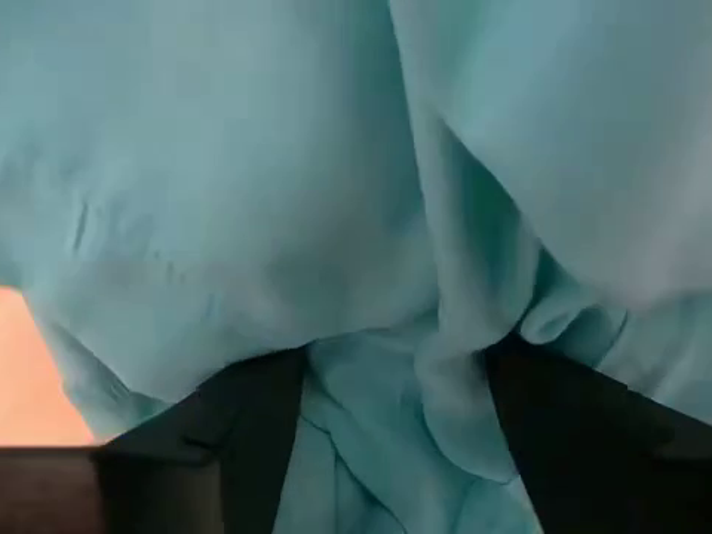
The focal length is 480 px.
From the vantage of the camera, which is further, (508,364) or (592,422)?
(508,364)

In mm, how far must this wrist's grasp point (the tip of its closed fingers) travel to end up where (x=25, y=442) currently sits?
97

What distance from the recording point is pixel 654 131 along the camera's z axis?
0.067 metres

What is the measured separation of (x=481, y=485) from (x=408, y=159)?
0.248 ft

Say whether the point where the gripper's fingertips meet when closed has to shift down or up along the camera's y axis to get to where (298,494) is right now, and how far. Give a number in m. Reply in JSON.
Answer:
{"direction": "down", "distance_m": 0.031}

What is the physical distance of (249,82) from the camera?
7.4 centimetres

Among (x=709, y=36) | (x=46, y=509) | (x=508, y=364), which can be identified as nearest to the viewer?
(x=46, y=509)

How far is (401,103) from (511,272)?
1.32 inches

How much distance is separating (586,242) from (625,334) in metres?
0.023

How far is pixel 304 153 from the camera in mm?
77

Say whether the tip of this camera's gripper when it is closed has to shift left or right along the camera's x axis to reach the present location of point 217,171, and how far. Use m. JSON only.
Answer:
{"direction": "left", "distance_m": 0.031}

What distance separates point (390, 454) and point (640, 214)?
0.068 m

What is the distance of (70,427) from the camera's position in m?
0.121

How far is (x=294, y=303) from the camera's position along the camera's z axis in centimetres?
8.6

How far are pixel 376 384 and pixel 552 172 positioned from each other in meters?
0.054

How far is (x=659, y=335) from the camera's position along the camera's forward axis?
89mm

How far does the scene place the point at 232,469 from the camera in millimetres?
62

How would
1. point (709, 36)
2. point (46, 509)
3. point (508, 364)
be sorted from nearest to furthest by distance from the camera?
point (46, 509) < point (709, 36) < point (508, 364)

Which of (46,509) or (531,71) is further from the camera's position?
(531,71)

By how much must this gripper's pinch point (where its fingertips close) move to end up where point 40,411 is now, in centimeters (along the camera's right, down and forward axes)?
(-8.8, 1.6, 0.9)

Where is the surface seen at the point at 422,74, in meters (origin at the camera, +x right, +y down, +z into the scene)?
(0.010, -0.028, 0.070)

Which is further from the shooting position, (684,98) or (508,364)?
(508,364)

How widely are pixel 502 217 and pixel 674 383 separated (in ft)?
0.164

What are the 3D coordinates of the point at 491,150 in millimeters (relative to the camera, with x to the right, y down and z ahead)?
(20, -17, 71)

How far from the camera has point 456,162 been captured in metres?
0.075

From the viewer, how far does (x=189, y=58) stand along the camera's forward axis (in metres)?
0.074

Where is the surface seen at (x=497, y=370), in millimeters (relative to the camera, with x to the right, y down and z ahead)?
(28, 20, 95)
